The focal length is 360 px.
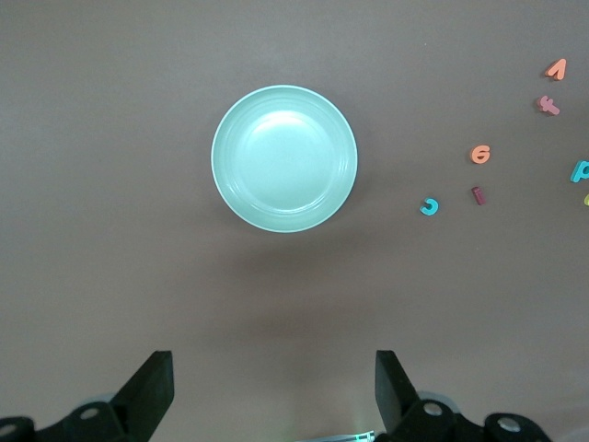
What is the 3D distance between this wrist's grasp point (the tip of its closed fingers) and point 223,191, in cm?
35.8

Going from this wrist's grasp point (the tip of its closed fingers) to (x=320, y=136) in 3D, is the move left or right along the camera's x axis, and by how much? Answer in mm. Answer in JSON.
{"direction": "right", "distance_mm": 42}

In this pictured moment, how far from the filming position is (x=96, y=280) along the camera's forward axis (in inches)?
21.85

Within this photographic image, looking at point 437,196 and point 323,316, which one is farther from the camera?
point 323,316

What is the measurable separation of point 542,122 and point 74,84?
646 mm

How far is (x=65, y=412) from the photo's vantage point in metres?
0.625

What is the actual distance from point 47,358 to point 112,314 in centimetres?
14.7

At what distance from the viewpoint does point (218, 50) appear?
18.34 inches

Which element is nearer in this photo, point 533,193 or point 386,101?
point 386,101

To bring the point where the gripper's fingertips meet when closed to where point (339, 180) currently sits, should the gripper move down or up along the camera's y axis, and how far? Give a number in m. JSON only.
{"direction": "up", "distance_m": 0.125}

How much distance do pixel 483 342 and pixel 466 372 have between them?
0.064 meters

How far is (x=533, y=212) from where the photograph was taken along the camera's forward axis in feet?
1.742

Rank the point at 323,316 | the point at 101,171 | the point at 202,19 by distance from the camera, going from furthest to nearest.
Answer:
the point at 323,316 → the point at 101,171 → the point at 202,19

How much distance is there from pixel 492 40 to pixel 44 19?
58.2 centimetres

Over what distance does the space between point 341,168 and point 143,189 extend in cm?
28.8

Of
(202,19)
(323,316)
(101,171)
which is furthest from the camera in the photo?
(323,316)

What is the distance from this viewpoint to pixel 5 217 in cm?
52.6

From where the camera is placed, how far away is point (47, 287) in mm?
558

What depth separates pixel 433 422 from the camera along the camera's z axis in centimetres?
9.9

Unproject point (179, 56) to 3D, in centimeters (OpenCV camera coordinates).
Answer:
(-15.6, -22.2, 46.7)

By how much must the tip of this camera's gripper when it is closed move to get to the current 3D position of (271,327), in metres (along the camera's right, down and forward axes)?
(-0.033, 0.104, 0.417)

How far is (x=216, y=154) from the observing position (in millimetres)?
483

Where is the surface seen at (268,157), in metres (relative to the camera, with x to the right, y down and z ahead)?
(-0.041, -0.095, 0.499)

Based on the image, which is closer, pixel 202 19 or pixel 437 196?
pixel 202 19

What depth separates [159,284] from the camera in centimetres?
55.8

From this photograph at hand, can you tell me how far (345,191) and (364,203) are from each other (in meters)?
0.047

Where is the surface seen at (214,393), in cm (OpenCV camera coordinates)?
(-14.4, 29.3, 61.7)
